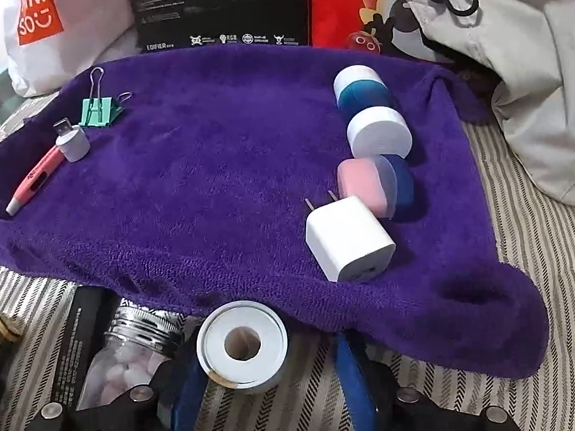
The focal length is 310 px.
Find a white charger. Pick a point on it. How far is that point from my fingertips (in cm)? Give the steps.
Where the fingertips would meet: pixel (277, 340), depth ≈ 12.9 cm
White charger: pixel (348, 241), depth ≈ 11.5 cm
Forward = object depth - fingertip depth = 11.5 - 12.9 = -1.4 cm
Right of the fingertips ≈ 2.7 cm
Down from the fingertips ≈ -4.2 cm
Straight-line distance = √(forward² + right² + down²) = √((-1.4)² + 2.7² + (-4.2)²) = 5.2 cm
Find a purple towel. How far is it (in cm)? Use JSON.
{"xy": [182, 211], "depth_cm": 16.1}
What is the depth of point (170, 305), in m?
0.126
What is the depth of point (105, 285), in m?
0.129
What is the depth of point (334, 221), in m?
0.120
